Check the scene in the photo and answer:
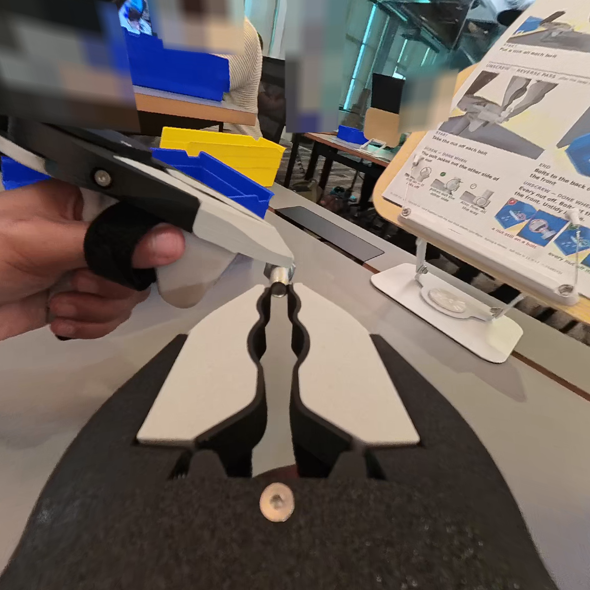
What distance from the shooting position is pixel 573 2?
38.0 centimetres

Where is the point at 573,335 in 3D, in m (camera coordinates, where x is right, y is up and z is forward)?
(2.035, -0.309, 2.147)

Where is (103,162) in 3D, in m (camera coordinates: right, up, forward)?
(-0.073, 0.050, 0.105)

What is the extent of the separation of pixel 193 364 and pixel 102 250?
0.077 m

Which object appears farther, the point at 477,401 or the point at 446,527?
the point at 477,401

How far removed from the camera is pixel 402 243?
7.693 feet

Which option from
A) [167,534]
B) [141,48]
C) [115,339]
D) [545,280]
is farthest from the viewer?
[141,48]

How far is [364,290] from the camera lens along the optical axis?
46.9 cm

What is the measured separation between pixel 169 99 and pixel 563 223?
75.7cm

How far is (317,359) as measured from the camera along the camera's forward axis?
0.084 m

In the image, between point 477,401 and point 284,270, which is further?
point 477,401

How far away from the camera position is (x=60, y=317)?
15.4cm

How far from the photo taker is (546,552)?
0.214 m

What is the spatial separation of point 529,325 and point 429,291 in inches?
7.47

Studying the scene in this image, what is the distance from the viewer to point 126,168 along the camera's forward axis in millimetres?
108

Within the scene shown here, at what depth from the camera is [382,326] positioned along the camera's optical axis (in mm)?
401

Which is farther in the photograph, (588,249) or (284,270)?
(588,249)

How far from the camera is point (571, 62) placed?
1.169 ft

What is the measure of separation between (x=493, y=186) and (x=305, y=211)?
1.346 ft

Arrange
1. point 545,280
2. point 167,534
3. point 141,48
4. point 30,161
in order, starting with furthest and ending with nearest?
point 141,48 → point 545,280 → point 30,161 → point 167,534

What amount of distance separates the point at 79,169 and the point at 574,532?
0.416 metres

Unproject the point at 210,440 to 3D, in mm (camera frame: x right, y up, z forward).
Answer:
(-19, -33, 61)

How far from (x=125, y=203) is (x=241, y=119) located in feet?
2.702
